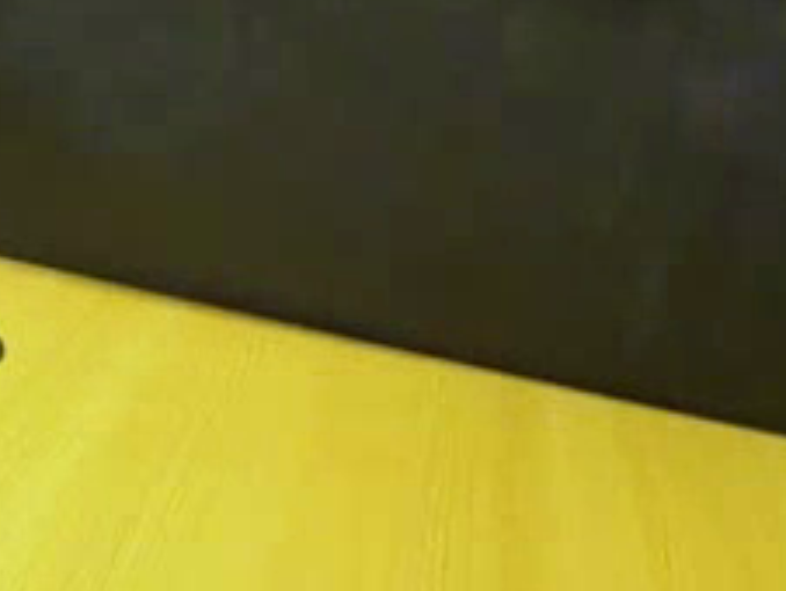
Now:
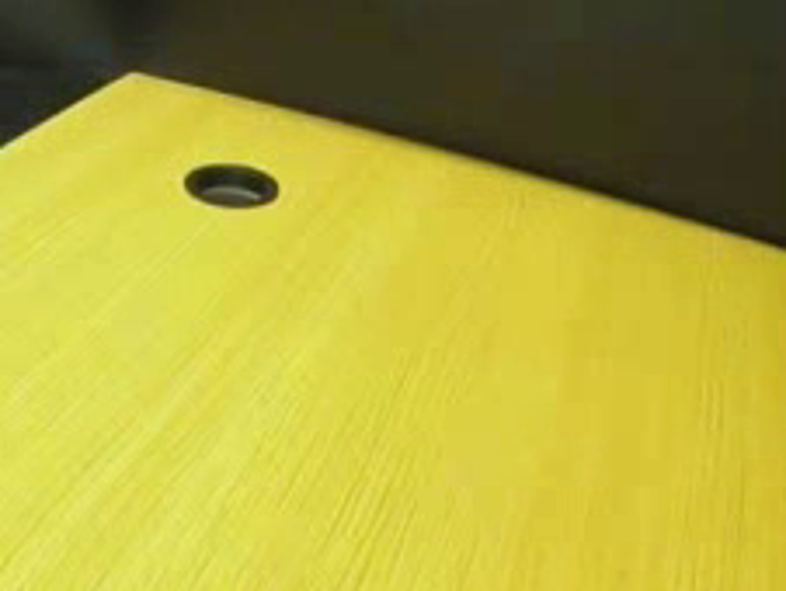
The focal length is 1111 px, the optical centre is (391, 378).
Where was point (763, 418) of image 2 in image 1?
[486, 550]
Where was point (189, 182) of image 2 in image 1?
out of view
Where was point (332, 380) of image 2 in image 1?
[46, 541]
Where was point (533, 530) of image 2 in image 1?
out of view
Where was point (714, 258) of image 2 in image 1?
[441, 387]
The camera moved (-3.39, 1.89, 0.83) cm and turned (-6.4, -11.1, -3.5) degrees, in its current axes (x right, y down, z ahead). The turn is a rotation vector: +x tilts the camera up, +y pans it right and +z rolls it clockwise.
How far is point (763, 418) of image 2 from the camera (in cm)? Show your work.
In image 1: (486, 550)
Lens distortion: too large to triangulate
Estimated depth ≈ 50.7 cm
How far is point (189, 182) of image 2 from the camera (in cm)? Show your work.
In image 1: out of view, so can't triangulate
Estimated depth ≈ 60.3 cm
